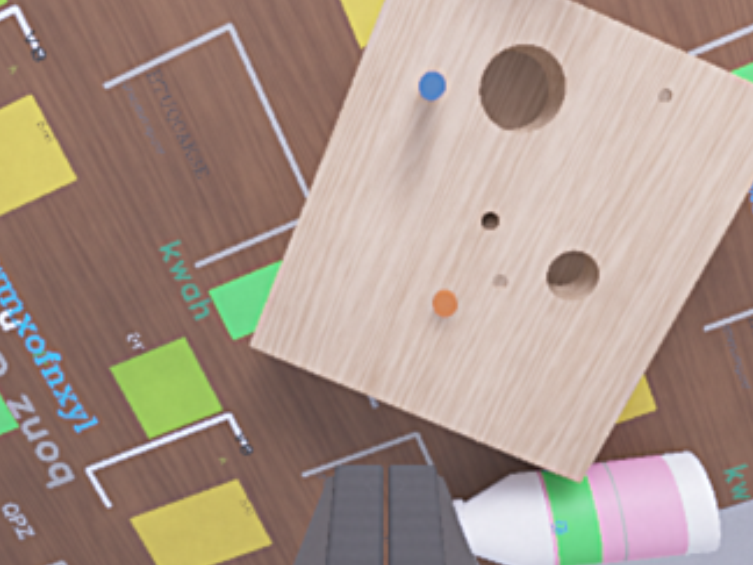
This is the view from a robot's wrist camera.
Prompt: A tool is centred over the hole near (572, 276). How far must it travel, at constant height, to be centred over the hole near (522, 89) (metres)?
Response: about 0.08 m

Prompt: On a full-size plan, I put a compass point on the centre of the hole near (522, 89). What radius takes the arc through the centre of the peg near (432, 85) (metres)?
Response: about 0.04 m

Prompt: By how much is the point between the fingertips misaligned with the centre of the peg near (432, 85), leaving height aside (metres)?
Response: about 0.07 m

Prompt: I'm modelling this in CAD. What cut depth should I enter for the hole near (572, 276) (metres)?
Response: about 0.03 m

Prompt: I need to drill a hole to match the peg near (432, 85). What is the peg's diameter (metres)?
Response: about 0.01 m

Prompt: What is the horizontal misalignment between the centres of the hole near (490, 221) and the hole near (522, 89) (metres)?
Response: about 0.06 m

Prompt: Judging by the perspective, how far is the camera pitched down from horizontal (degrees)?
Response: about 74 deg

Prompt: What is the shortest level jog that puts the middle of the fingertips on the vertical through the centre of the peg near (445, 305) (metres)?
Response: about 0.03 m

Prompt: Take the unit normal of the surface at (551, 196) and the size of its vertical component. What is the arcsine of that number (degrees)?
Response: about 90 deg

